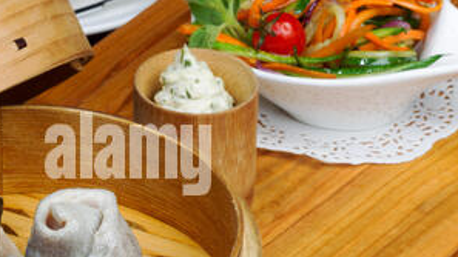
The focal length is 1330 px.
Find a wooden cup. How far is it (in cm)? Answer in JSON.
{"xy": [221, 123], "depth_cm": 63.0}
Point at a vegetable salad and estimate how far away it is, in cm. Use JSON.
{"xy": [318, 19], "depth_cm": 75.8}
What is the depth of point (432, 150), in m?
0.72
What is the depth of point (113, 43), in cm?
80.3
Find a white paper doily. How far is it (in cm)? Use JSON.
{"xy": [370, 142], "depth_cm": 72.6}
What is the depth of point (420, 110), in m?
0.76
